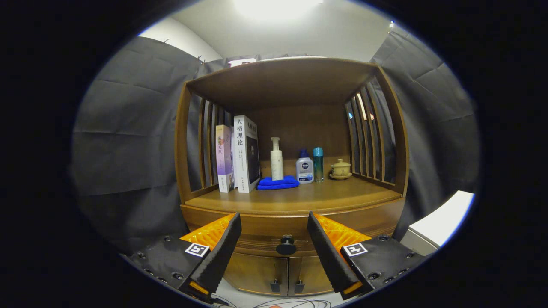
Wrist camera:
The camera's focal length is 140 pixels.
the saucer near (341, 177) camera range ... 0.47 m
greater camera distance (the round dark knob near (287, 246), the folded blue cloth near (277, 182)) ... the folded blue cloth
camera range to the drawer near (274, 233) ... 0.25 m
